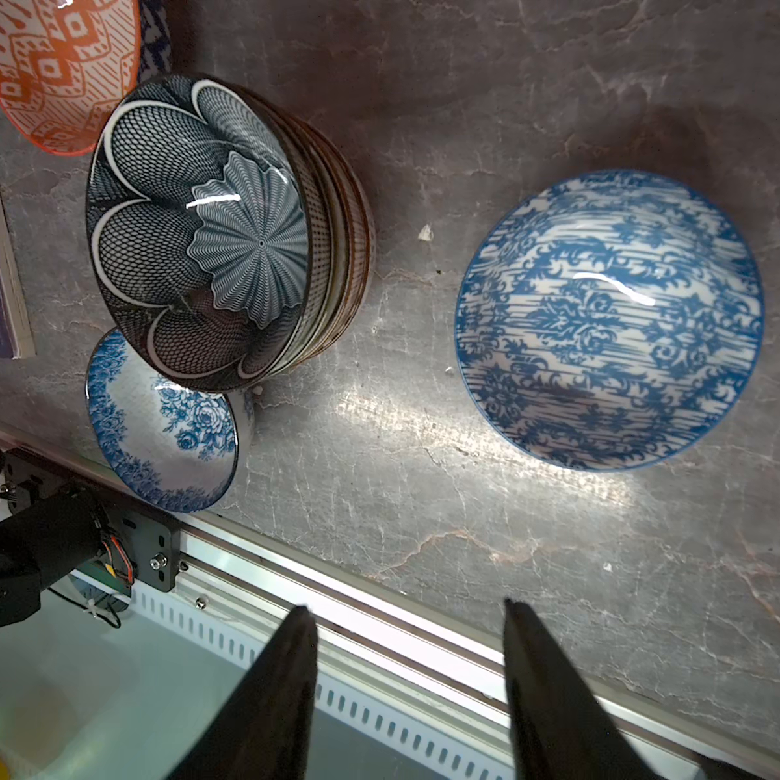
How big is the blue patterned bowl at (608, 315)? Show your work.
Physical span ≈ 11.7 cm
Opposite edges: (537, 195), (682, 449)
Apparent span = √((682 − 537)² + (449 − 195)²) = 292 px
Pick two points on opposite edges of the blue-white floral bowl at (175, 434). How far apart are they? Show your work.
Physical span ≈ 10.7 cm
Opposite edges: (87, 394), (237, 467)
Apparent span = √((237 − 87)² + (467 − 394)²) = 167 px
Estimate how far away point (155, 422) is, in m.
0.32
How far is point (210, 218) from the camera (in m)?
0.22
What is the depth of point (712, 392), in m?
0.18
